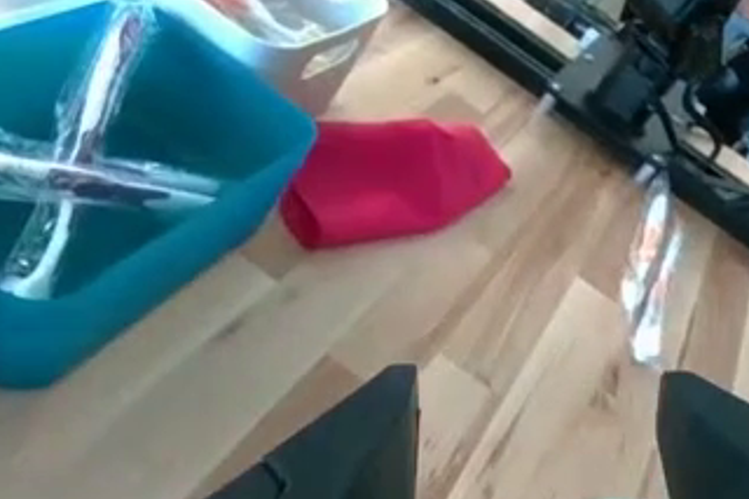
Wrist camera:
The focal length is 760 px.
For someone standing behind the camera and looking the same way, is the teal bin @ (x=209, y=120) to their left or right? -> left
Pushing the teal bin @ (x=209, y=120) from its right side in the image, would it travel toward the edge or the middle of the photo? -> the edge
